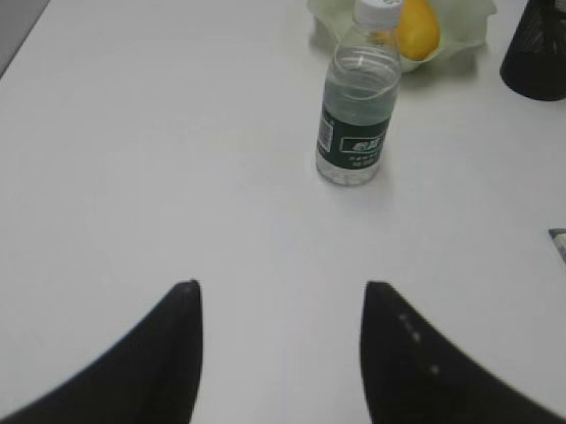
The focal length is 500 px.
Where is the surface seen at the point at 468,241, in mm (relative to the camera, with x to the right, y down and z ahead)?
(154, 24, 426)

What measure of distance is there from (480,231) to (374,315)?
1.179 ft

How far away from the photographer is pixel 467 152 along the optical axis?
48.9 cm

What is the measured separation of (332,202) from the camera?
0.444 metres

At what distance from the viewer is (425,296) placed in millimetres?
392

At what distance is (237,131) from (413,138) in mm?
174

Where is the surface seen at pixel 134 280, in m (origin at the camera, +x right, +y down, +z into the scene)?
(-0.114, 0.053, 0.389)

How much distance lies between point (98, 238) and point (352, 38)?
0.837 ft

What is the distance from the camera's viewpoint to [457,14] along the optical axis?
23.28 inches

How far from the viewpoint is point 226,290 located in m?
0.387

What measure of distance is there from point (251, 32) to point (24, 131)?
28.2 centimetres

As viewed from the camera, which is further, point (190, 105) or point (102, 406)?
point (190, 105)

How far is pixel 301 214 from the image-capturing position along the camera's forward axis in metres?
0.435

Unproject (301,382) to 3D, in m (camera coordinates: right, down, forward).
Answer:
(0.013, 0.115, 0.348)

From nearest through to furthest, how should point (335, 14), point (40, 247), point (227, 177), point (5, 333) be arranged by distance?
point (5, 333), point (40, 247), point (227, 177), point (335, 14)

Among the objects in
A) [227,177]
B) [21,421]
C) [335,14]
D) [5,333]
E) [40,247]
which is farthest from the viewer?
[335,14]

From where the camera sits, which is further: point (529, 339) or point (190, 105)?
point (190, 105)

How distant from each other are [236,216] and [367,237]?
0.112 meters

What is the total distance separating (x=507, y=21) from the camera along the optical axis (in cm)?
63.6

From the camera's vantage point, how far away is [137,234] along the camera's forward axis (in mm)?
414

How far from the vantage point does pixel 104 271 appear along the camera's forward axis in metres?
0.392

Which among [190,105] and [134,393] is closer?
[134,393]

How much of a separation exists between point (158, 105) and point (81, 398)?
1.540ft
